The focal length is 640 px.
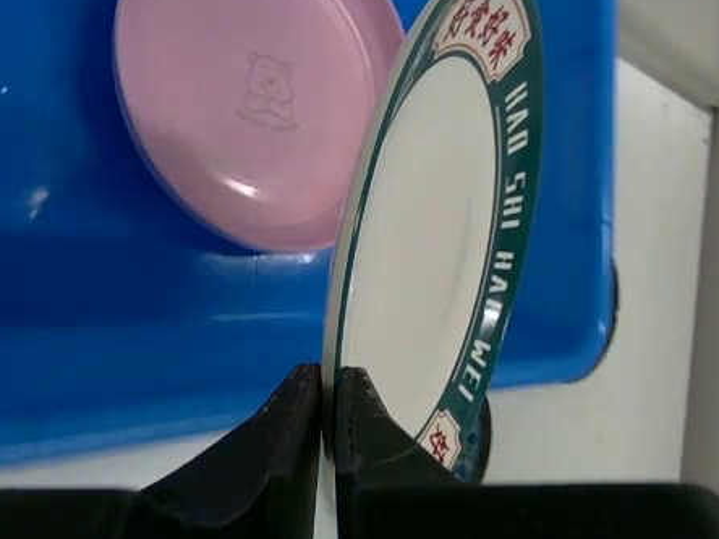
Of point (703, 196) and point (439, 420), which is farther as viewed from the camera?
point (703, 196)

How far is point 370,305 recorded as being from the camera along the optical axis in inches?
7.13

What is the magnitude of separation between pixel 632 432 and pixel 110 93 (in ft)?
1.875

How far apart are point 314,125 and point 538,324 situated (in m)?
0.192

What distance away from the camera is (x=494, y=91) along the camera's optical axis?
0.689 ft

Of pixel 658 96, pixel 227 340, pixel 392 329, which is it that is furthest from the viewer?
pixel 658 96

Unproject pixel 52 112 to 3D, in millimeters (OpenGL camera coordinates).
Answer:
(-151, 77, -317)

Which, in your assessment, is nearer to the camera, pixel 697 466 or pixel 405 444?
pixel 405 444

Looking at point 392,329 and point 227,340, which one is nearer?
point 392,329

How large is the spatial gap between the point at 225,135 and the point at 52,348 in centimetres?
14.5

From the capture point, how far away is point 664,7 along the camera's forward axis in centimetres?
57.8

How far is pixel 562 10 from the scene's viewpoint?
1.364 feet

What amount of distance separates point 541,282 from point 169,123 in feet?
0.834

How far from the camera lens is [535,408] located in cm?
54.4

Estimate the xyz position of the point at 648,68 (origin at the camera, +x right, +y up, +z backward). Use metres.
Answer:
(0.294, 0.204, -0.652)

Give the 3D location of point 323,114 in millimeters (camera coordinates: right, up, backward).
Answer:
(-22, 95, -397)

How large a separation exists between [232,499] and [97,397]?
0.198 metres

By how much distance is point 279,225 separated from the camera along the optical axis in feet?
1.225

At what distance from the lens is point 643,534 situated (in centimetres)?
3.2

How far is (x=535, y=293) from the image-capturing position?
0.426m

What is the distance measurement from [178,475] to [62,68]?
296 millimetres

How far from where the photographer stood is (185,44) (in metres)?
0.341

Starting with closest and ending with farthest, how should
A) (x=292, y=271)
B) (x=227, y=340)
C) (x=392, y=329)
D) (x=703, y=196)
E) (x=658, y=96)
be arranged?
(x=392, y=329) < (x=227, y=340) < (x=292, y=271) < (x=658, y=96) < (x=703, y=196)
